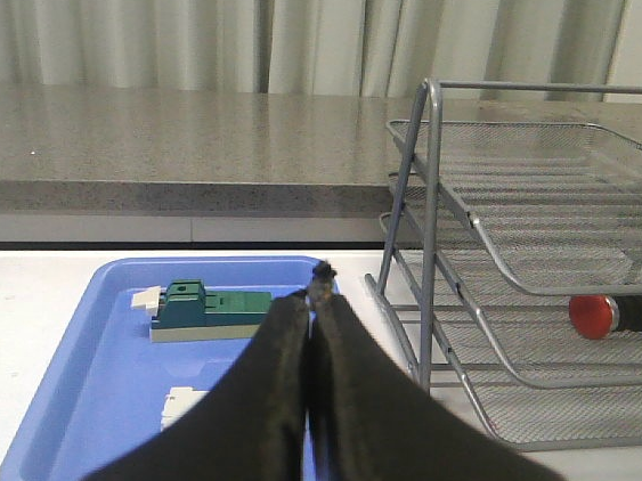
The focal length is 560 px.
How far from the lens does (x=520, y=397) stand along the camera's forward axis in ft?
1.606

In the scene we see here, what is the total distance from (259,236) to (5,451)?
38.7 cm

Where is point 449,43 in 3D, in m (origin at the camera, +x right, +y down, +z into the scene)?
(0.292, -0.446, 1.253)

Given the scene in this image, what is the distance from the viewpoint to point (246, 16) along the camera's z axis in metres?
1.131

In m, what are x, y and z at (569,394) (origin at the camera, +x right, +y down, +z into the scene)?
(0.212, 0.131, 0.495)

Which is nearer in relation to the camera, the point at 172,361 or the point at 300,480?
the point at 300,480

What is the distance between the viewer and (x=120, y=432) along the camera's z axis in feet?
1.458

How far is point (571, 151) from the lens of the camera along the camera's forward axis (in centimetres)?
65.6

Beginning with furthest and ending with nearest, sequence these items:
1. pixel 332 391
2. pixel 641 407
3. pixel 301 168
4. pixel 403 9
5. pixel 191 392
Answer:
1. pixel 403 9
2. pixel 301 168
3. pixel 641 407
4. pixel 191 392
5. pixel 332 391

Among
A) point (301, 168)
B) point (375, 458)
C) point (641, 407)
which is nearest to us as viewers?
point (375, 458)

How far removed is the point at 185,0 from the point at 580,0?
33.65 inches

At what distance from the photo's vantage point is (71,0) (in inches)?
43.84

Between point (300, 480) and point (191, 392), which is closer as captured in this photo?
point (300, 480)

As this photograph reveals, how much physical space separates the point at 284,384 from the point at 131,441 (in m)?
0.401

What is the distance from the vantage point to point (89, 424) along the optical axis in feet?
1.473

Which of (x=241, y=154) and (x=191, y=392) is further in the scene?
(x=241, y=154)

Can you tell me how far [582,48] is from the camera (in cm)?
126.2

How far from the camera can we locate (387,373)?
0.283 ft

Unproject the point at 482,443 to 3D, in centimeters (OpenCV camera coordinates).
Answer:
(1.9, 2.3, 6.7)

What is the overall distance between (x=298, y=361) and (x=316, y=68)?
1188mm

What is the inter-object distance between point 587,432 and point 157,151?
62.4 cm

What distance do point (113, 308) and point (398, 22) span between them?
2.908 feet

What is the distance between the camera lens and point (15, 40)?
1143mm
